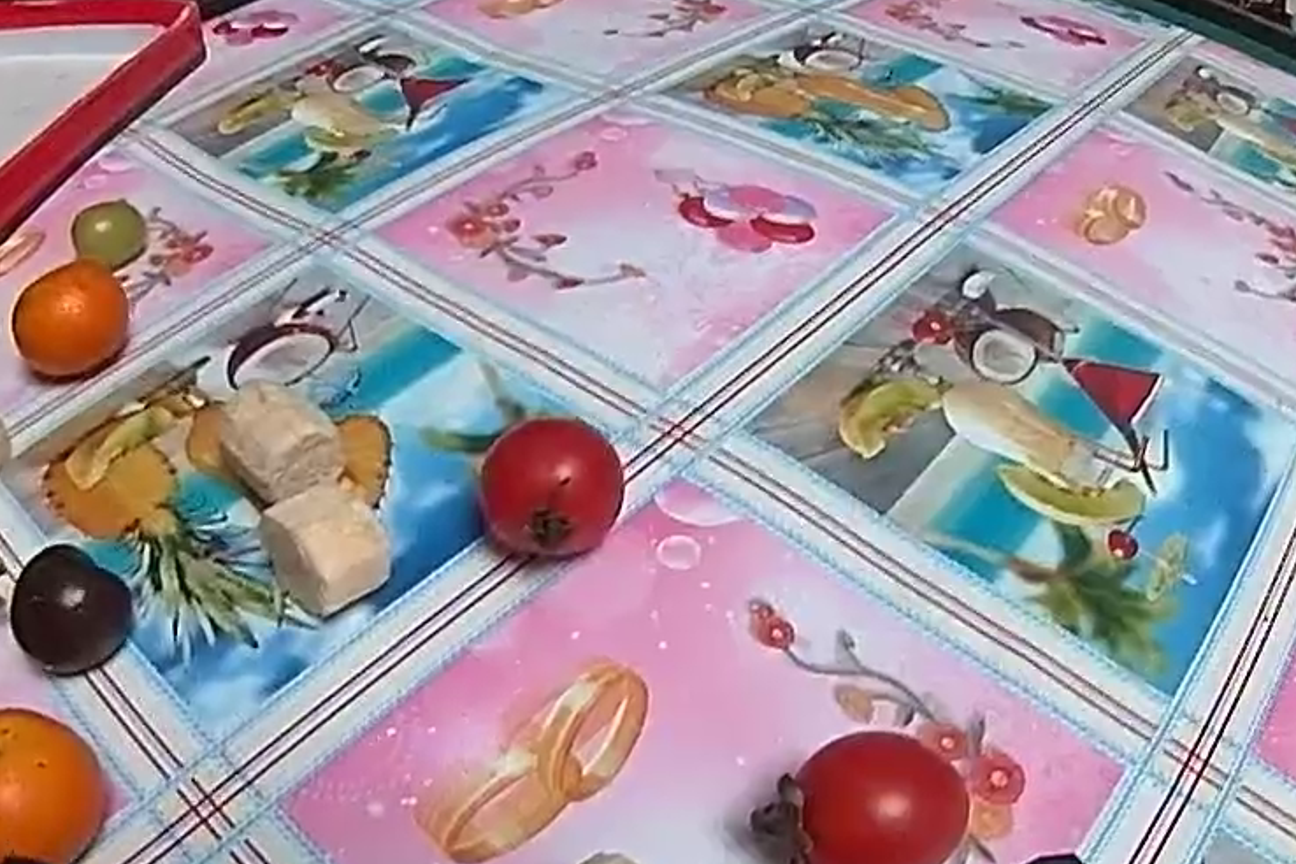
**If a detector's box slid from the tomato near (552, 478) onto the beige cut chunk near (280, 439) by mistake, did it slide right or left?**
left

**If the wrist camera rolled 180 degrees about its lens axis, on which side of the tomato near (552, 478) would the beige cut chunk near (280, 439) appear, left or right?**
right

